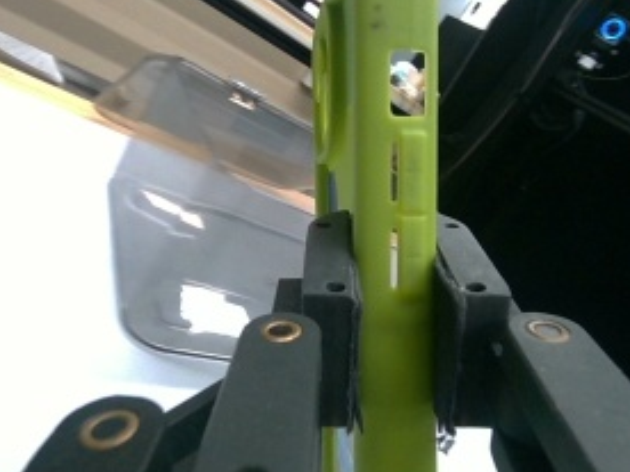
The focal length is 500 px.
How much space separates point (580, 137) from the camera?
143.8 centimetres

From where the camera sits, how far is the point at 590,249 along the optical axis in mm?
1328

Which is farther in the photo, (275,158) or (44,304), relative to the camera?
(275,158)

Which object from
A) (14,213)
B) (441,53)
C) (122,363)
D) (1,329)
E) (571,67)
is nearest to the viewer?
(1,329)

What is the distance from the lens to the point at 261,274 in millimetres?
364

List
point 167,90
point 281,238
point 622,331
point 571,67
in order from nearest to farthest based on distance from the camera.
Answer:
point 167,90 < point 281,238 < point 622,331 < point 571,67

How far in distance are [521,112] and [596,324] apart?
0.641 metres

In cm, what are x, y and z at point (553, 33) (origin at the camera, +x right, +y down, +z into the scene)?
(66.2, -56.4, 133.2)

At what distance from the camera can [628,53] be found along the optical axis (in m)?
1.340

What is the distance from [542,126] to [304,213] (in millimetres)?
1294

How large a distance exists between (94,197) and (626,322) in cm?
129.0

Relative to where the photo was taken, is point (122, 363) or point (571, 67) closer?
point (122, 363)

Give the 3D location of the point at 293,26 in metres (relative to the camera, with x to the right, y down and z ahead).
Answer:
(-0.063, -0.614, 1.436)

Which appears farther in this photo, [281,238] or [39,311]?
[281,238]

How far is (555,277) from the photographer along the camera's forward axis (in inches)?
54.51

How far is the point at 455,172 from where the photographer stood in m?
1.520

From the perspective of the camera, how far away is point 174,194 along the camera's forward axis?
0.387 meters

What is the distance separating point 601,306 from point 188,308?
4.252 ft

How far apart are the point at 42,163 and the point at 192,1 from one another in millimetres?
1176

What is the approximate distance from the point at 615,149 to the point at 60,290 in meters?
1.482

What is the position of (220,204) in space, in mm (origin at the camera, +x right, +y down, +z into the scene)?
(-78, -26, 411)

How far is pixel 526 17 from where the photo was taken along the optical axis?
1348 millimetres

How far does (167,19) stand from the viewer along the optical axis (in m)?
1.340
